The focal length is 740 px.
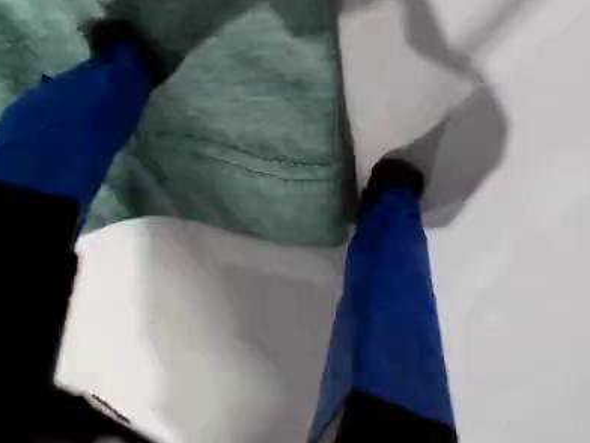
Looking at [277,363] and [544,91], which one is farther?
[277,363]

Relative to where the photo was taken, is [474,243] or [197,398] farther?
[197,398]

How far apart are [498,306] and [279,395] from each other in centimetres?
9.5

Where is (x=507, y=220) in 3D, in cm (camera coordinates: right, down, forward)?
(5.4, 0.0, 18.4)

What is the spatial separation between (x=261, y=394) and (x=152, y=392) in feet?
0.153

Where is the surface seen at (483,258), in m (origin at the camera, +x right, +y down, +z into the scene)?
(0.051, 0.010, 0.194)

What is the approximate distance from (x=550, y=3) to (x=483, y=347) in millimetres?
107

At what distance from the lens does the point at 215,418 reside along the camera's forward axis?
28.7 cm

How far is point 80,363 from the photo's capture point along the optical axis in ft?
0.944

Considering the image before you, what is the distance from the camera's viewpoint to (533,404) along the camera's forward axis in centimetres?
22.6

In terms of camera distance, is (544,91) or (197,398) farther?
(197,398)

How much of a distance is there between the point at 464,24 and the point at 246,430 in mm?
187

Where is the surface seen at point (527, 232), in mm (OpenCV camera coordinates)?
(59, 3, 185)

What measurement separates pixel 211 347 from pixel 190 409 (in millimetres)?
44

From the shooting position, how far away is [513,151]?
0.560ft

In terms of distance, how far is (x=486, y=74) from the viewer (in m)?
0.161

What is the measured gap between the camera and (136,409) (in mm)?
299

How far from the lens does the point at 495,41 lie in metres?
0.155

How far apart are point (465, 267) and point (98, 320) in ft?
0.441

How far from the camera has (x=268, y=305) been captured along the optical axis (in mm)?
232

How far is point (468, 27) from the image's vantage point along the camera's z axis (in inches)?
6.12
